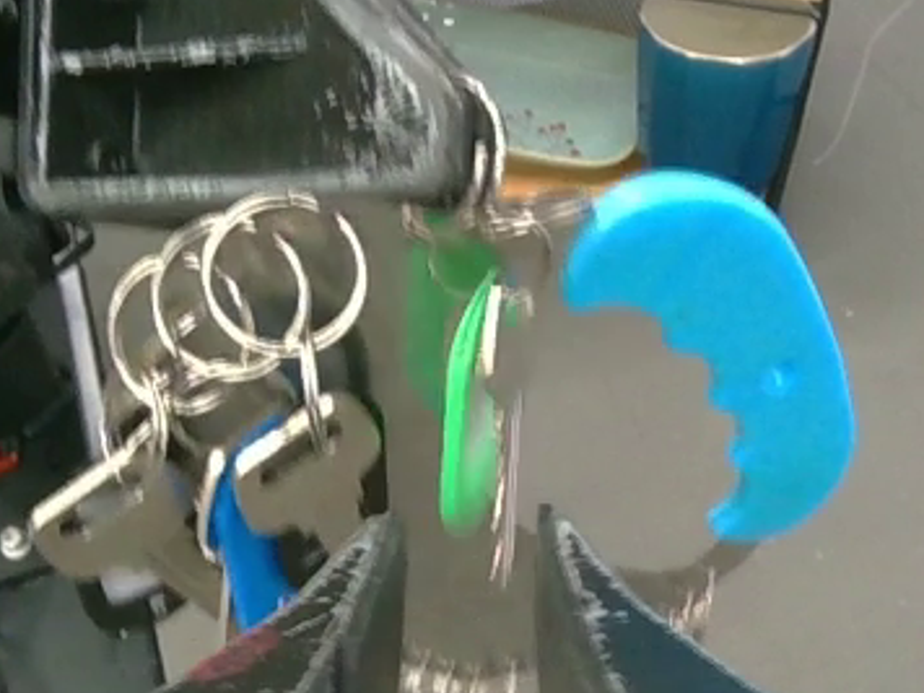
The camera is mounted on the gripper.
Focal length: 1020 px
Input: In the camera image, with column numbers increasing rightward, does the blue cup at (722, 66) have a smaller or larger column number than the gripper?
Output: larger
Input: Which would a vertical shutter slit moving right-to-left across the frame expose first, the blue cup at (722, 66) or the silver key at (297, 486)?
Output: the blue cup
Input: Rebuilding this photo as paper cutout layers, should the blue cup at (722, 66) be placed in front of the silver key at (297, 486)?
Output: no
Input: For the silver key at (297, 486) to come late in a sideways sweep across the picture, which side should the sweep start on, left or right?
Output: right
